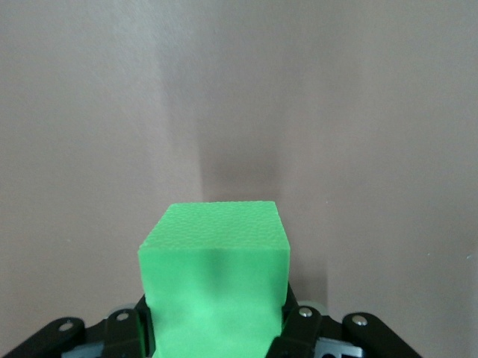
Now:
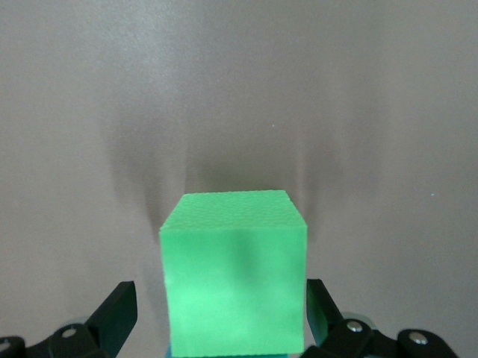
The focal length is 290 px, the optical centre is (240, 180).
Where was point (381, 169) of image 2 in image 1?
[396, 235]
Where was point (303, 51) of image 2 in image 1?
[352, 156]
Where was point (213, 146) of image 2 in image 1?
[284, 212]
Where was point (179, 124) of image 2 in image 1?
[263, 196]
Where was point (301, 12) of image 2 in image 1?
[353, 131]
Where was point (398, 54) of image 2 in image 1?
[413, 162]
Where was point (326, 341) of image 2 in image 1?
on the gripper
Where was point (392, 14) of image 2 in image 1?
[412, 137]
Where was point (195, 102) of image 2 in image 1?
[276, 183]
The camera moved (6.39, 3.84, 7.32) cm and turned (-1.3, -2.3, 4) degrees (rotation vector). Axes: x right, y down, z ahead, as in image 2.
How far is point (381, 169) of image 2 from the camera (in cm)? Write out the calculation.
In image 1: (396, 235)
Lens distortion: small
Corrected for the turn = (396, 235) rotated by (1.3, 2.3, -4) degrees = (414, 218)
Shift in y = 218 − 169 = 49 px
Pixels from centre = 218 − 180 = 38 px
Depth = (focal length × move down − pixels from centre × move ahead) ÷ shift = (290 × 3.84 − 38 × 7.32) ÷ 49 = (1113.6 − 278.16) ÷ 49 = 835.44 ÷ 49 = 17.0 cm
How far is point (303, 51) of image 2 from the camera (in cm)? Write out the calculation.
In image 1: (352, 156)
Lens distortion: small
Corrected for the turn = (352, 156) rotated by (1.3, 2.3, -4) degrees = (364, 141)
Shift in y = 141 − 51 = 90 px
Pixels from centre = 141 − 180 = -39 px
Depth = (focal length × move down − pixels from centre × move ahead) ÷ shift = (290 × 3.84 − (-39) × 7.32) ÷ 90 = (1113.6 − (-285.48)) ÷ 90 = 1399.08 ÷ 90 = 15.5 cm
